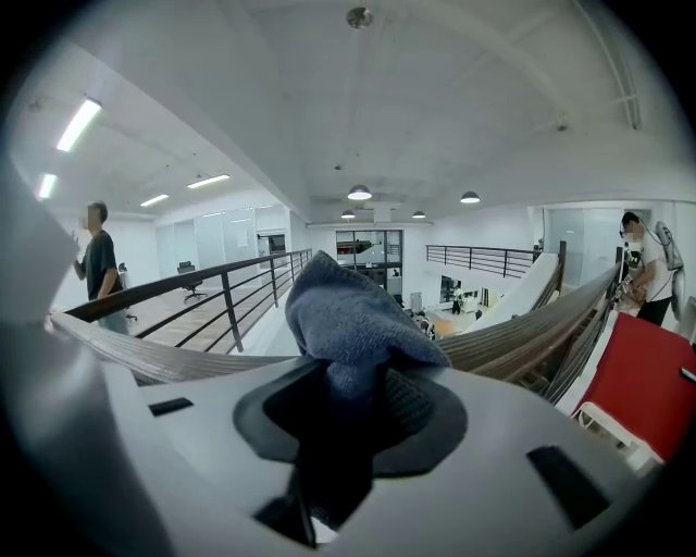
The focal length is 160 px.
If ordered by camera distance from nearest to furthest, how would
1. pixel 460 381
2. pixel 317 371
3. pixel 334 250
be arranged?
pixel 460 381 < pixel 317 371 < pixel 334 250

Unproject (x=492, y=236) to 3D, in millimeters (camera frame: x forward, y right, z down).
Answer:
(4446, 4842, -1229)

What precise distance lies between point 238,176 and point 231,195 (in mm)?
725

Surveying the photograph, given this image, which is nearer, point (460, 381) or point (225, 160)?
point (460, 381)

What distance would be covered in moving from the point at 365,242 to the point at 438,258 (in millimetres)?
3760

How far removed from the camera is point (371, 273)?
8.730 m

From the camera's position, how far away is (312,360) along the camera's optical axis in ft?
0.319

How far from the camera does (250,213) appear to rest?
4.628 metres

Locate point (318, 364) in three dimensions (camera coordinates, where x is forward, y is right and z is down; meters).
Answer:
(0.095, -0.019, 0.058)

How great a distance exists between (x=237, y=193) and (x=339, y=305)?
627.8cm

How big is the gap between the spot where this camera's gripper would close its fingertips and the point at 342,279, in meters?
0.049

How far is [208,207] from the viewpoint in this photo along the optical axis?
4.351m

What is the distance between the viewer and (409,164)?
399.1 cm

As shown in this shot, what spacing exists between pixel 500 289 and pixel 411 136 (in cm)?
528.1

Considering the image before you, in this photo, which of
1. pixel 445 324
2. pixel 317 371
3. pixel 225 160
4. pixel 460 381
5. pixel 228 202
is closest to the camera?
pixel 460 381

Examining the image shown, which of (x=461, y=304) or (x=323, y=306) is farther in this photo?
(x=461, y=304)

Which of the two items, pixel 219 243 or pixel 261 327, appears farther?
pixel 219 243

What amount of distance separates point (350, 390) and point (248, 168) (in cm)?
252.1

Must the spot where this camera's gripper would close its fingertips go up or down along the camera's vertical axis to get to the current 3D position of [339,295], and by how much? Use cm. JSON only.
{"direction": "up", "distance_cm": 3.9}

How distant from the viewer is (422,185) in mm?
5151

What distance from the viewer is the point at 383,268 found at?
8.758 meters

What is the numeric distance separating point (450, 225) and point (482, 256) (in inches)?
80.35

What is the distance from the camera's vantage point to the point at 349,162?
384.7cm

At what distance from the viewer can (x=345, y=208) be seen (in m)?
6.836

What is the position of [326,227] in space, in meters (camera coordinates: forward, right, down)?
(7.739, -1.054, -2.180)

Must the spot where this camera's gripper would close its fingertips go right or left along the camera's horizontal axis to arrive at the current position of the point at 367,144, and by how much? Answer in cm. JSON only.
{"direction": "right", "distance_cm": 42.6}

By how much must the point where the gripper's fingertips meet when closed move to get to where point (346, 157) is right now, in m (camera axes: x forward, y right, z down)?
(3.499, -0.049, -2.941)
